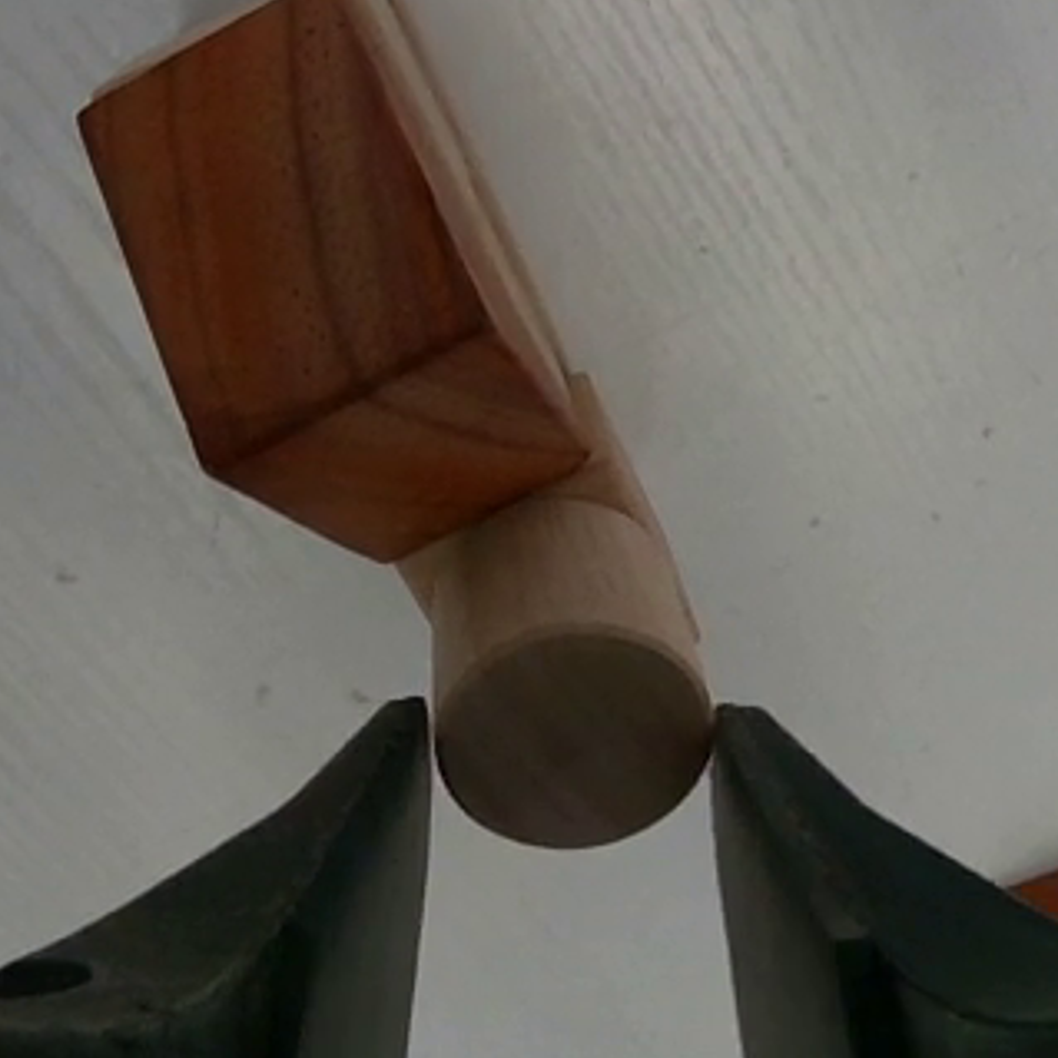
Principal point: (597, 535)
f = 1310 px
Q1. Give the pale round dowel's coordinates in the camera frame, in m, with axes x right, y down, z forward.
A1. [-0.002, 0.017, 0.133]

